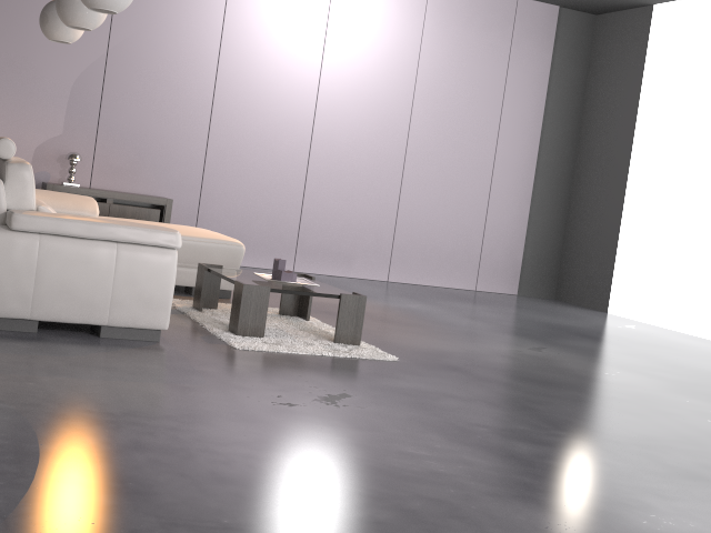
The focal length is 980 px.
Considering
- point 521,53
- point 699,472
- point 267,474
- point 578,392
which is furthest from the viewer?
point 521,53

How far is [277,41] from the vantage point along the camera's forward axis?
29.5 feet

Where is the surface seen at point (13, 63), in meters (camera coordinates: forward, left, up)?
(8.07, 2.88, 1.71)

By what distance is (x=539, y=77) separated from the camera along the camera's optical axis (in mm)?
10148

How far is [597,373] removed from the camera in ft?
18.6

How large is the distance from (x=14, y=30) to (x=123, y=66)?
960mm

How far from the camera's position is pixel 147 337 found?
15.0ft

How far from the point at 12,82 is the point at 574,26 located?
5.68 m

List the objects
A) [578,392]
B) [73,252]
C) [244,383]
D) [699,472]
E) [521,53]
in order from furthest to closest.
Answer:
[521,53]
[578,392]
[73,252]
[244,383]
[699,472]

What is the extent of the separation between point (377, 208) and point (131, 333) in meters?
5.29

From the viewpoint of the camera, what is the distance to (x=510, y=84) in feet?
32.9

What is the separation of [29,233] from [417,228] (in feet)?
19.3

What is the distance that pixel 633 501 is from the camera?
3.11 metres

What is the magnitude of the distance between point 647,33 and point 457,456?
24.2ft

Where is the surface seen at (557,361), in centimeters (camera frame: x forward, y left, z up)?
(592, -118, -55)

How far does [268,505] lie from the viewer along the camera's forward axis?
252cm

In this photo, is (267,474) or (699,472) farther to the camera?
(699,472)

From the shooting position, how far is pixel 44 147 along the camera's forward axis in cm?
825

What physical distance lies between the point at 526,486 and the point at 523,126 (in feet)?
24.5

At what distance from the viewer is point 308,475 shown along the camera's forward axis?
2.84m

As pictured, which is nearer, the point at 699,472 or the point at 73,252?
the point at 699,472

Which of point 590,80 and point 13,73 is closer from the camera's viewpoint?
point 13,73

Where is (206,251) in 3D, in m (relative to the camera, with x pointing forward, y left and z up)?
(6.46, 0.99, 0.10)
